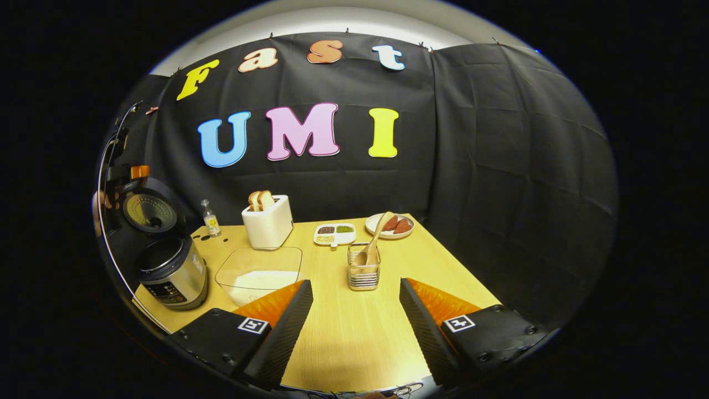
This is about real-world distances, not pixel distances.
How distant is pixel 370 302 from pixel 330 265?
19.2 cm

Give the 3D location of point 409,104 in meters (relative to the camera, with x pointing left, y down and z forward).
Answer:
(-0.328, -0.688, 0.891)

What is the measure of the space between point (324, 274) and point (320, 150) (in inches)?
25.63

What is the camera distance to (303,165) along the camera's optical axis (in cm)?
83.4

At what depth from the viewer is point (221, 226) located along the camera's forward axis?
0.728 metres

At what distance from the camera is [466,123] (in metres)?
0.830

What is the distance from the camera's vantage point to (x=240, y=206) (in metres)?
0.790

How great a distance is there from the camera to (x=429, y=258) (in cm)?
51.8

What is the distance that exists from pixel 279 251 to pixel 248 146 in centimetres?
63.1

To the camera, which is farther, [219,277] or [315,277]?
[315,277]

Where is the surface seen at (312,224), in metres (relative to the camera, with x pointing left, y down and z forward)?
(0.198, 0.108, 0.791)

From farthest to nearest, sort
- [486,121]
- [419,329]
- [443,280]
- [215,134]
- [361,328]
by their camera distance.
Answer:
[486,121] > [215,134] > [443,280] > [361,328] > [419,329]

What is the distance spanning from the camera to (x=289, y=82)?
0.655 meters

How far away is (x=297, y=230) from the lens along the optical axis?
28.88 inches

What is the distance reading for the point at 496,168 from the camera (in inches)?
28.80

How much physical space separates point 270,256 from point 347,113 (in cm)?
81.4

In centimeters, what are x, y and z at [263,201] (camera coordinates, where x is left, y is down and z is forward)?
(32.3, -1.0, 56.5)

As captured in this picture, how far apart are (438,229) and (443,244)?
4.94 inches

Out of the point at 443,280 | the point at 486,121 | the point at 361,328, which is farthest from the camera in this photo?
the point at 486,121

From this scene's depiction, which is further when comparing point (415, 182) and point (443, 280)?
point (415, 182)

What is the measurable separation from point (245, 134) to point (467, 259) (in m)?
1.517

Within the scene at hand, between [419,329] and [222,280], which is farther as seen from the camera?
[222,280]

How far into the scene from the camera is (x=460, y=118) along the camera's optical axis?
0.854 metres
